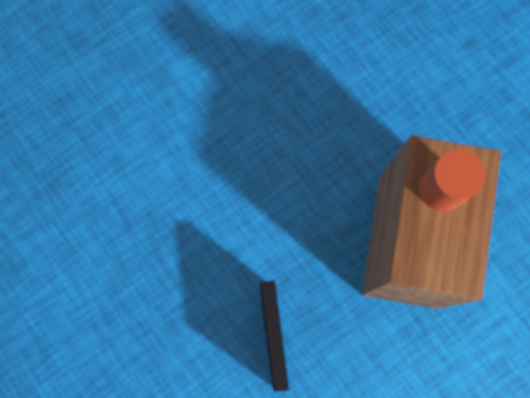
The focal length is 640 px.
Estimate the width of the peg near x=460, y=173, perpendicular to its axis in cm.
2.1 cm.
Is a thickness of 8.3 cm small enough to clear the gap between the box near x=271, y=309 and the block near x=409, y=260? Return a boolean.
False
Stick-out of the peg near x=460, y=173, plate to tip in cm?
2.7 cm.
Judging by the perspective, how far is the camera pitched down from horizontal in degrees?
77°.
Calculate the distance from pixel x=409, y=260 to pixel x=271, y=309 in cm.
7.5 cm.
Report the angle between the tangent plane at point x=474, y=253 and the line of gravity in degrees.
90°.
